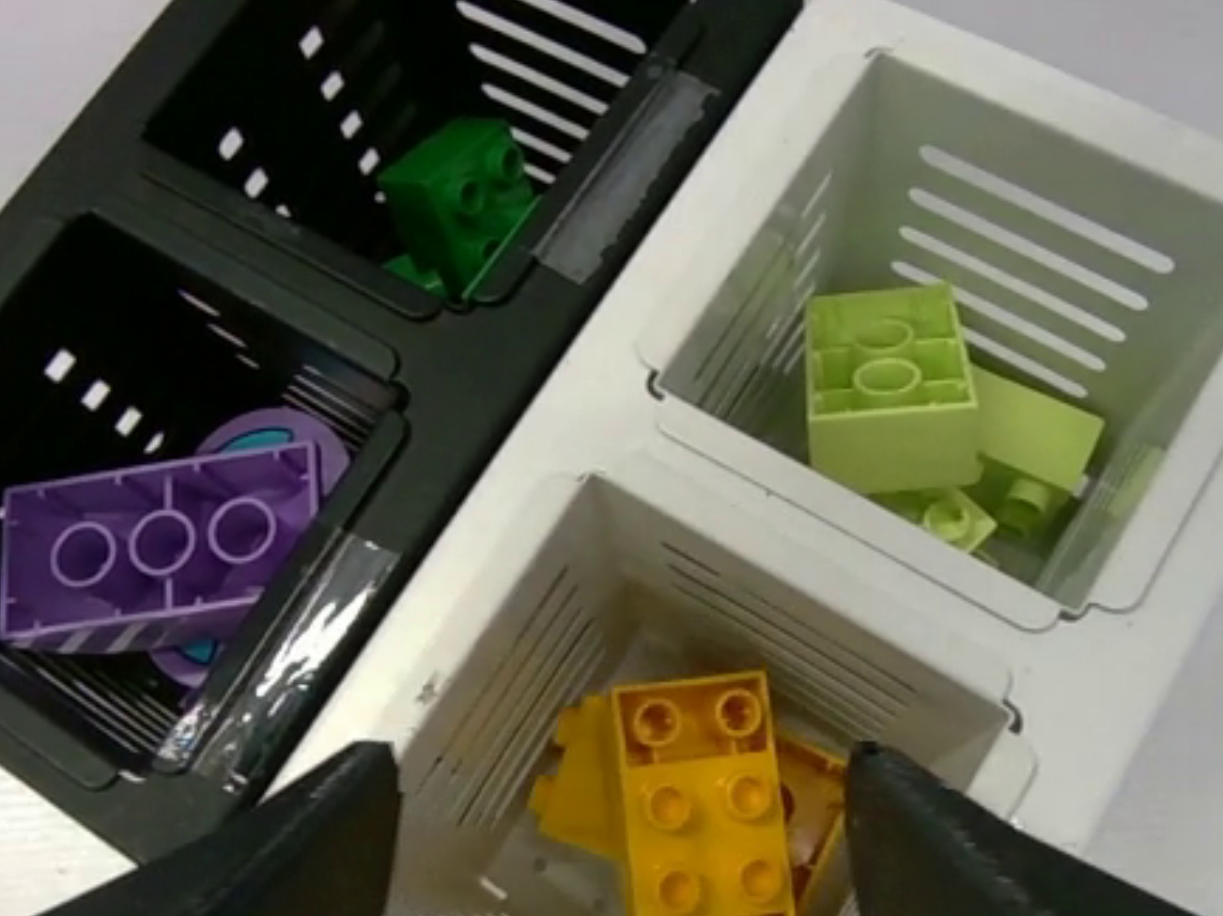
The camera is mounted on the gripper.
Is the green square four-stud plastic brick at 891,393 over 20 mm wide? True or false?
true
Given the purple lego at 147,559, is the dark green lego at 460,193 left or right of it in the image?
right
how far and which way, in camera directions (left/right, up/down, forward/back), is the green square four-stud plastic brick at 891,393 from the dark green lego at 460,193?
right 91 mm; down 57 mm; back 44 mm
On screen, must the purple lego at 147,559 move down or up to reach the dark green lego at 460,193?
up
